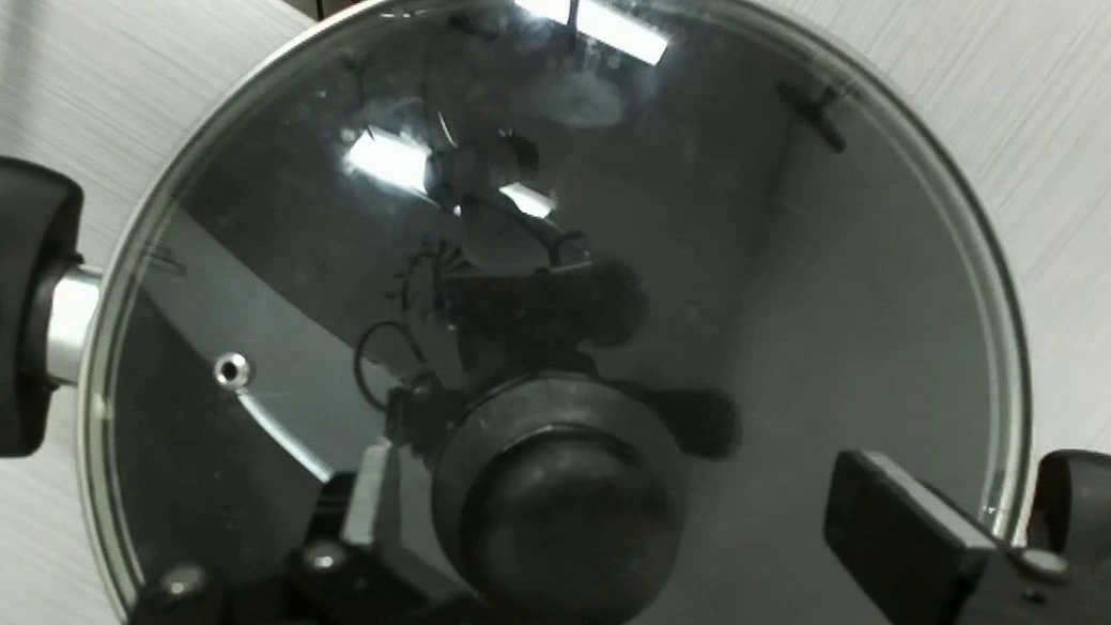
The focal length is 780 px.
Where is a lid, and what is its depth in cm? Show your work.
Location: (441, 204)
Opposite edges: (112, 273), (1023, 354)
Apparent span = √((1023 - 112)² + (354 - 273)²) = 915 px
Actual span ≈ 23.1 cm
Distance from the camera = focal length · actual span / apparent span = 780 · 23.1 / 915 = 19.7 cm
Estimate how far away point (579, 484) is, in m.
0.163
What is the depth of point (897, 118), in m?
0.187
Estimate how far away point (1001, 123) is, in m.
0.296
